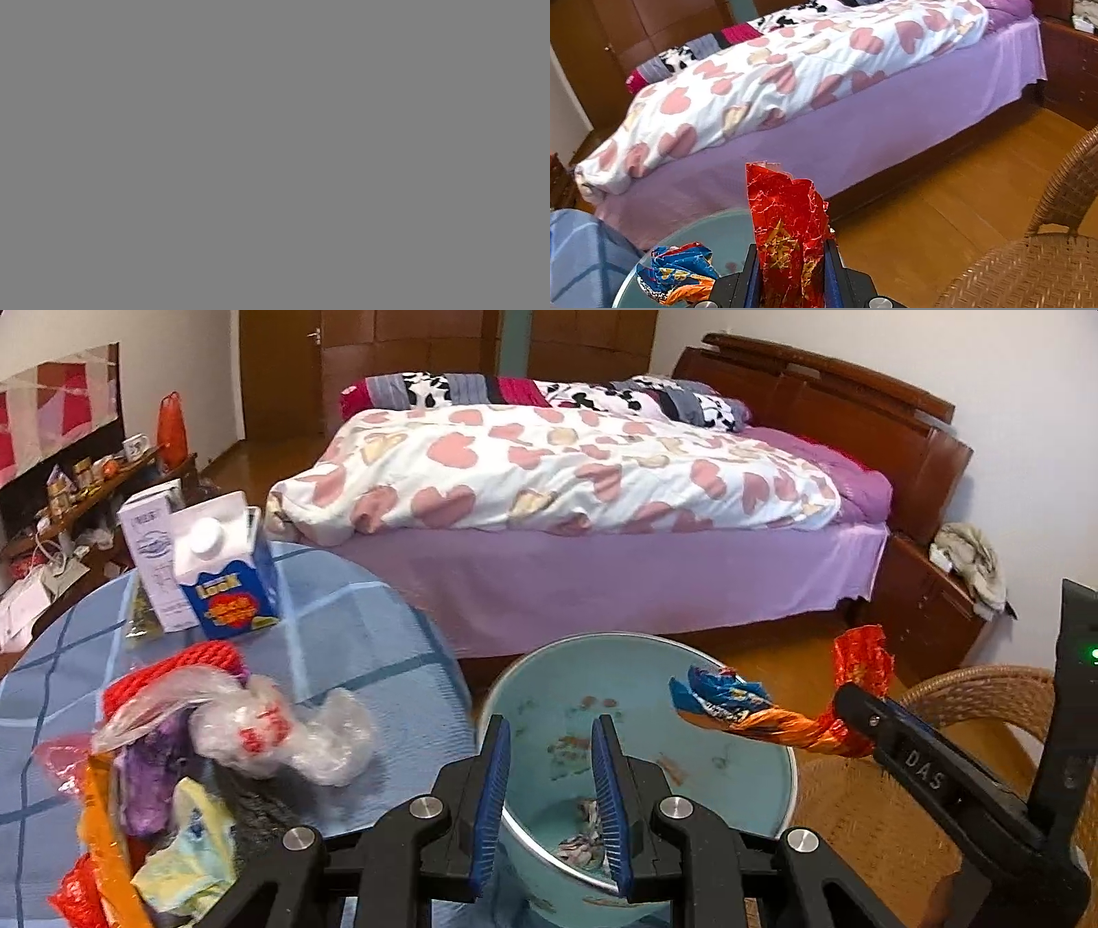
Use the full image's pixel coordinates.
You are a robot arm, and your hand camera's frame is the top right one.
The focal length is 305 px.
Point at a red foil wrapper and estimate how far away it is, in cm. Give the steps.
Position in the image: (786, 245)
Endpoints: (757, 249), (823, 244)
Size in the image = √((823 − 757)² + (249 − 244)²) = 66 px
Actual size ≈ 2.4 cm
Distance from the camera = focal length × actual size / size in the image = 305 × 2.4 / 66 = 11.1 cm
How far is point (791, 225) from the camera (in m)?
0.110
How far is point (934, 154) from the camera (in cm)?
109.9
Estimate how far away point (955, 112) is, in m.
0.967
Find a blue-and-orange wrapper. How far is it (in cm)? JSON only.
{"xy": [677, 278], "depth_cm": 14.9}
